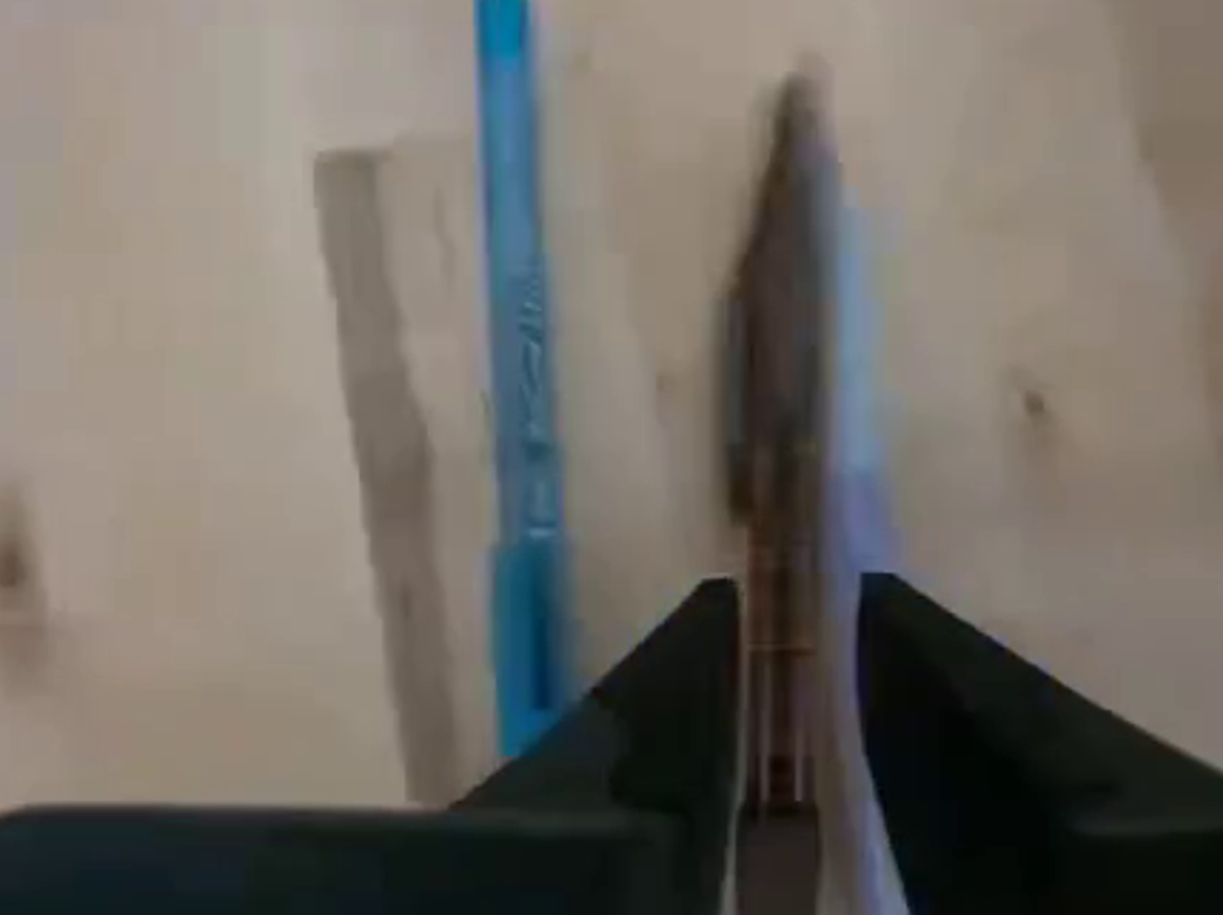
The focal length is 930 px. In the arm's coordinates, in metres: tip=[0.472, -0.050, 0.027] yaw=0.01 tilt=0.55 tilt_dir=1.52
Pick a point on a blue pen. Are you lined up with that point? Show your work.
Blue pen: pixel (517, 363)
Spot straight below the gripper: (779, 613)
Gap right in the picture ~ -0.038 m
Gap up in the picture ~ 0.036 m
Picture right, in the arm's axes = (cos(yaw), sin(yaw)) = (cos(0.01), sin(0.01)) = (1.000, 0.010)
Picture up, in the arm's axes = (-sin(yaw), cos(yaw)) = (-0.010, 1.000)
Move = gap right * picture right + gap up * picture up = -0.038 * (1.000, 0.010) + 0.036 * (-0.010, 1.000) = (-0.038, 0.036) m
Target = tip + move = (0.472, -0.050) + (-0.038, 0.036) = (0.434, -0.014) m
Distance to move = sqrt((-0.038)**2 + 0.036**2) = 0.052 m
Lined up (within 0.02 m)? 0.052 >= 0.02, so no
